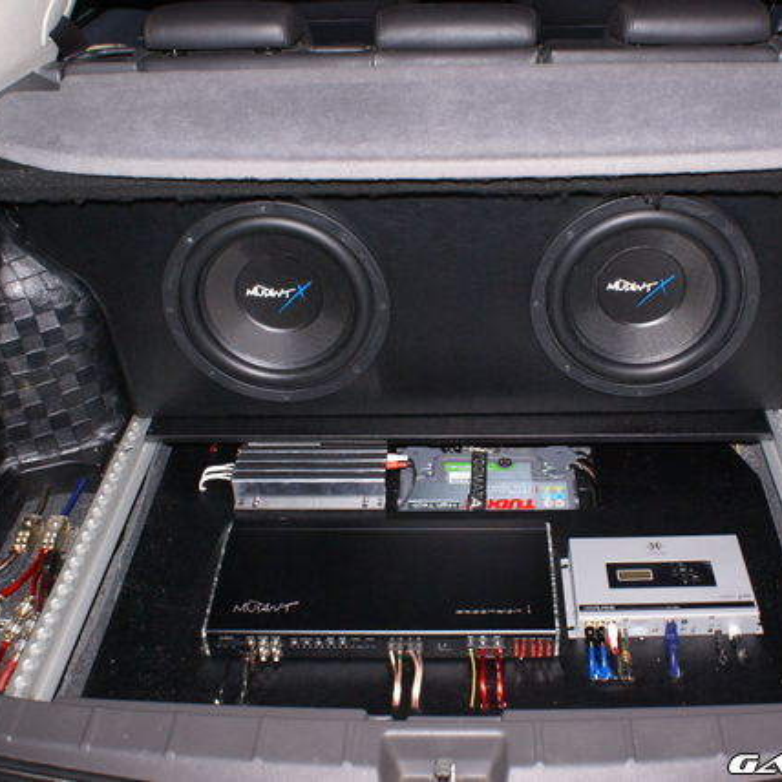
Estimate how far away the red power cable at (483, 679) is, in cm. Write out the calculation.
Edges: (481, 655), (484, 709)
Actual size: about 6.3 cm
Apparent size = sqrt((484 - 481)^2 + (709 - 655)^2) = 54 px
Focal length: about 970 px
Depth = focal length * actual size / apparent size = 970 * 6.3 / 54 = 113.2 cm
